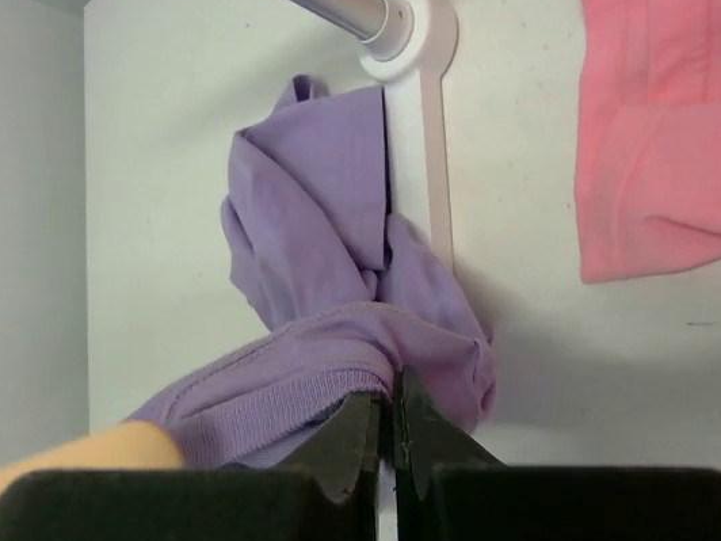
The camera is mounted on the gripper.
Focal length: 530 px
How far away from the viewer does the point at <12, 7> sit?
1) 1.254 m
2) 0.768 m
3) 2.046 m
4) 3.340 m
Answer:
2)
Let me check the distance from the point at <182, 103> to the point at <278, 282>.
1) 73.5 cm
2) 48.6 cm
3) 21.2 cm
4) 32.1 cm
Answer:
4)
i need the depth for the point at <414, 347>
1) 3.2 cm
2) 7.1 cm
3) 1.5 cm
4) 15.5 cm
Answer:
4)
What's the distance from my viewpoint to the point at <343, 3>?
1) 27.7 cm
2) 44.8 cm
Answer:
1)
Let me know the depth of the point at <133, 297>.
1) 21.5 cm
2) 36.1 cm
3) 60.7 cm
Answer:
3)
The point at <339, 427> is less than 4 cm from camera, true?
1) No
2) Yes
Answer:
1)
